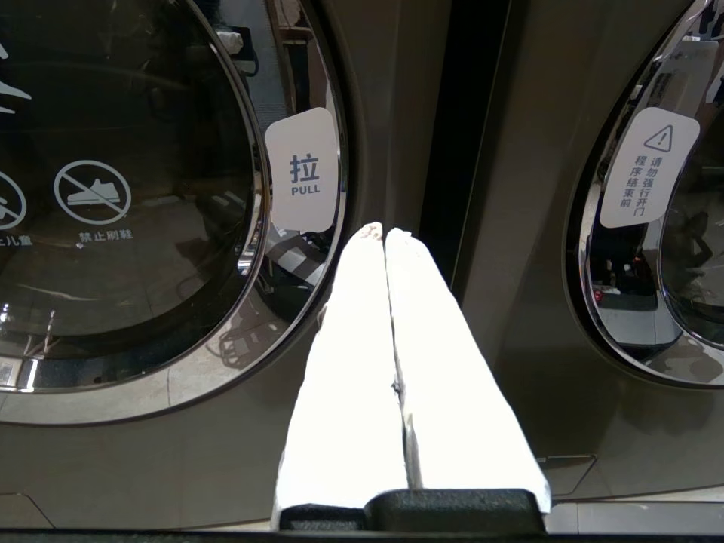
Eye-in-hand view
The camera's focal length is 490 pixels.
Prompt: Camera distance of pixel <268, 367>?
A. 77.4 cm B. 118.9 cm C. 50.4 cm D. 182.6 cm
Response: C

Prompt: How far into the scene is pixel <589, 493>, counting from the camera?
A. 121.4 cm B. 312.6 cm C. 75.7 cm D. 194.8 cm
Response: C

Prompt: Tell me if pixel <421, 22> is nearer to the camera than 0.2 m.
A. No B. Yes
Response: A

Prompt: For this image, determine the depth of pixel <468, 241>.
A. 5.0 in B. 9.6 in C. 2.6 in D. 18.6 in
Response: D

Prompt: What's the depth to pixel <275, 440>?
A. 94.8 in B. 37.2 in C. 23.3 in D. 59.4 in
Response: C

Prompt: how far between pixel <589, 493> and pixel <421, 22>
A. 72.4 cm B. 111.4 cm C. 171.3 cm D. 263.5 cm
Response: A

